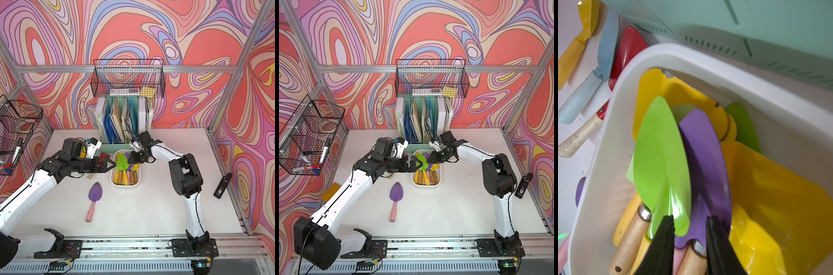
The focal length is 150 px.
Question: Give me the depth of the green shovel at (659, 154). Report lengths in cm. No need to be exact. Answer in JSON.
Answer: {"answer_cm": 12}

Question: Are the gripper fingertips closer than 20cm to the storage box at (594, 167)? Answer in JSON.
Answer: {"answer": true}

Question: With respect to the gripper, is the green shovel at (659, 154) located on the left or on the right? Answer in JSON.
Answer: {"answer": "left"}

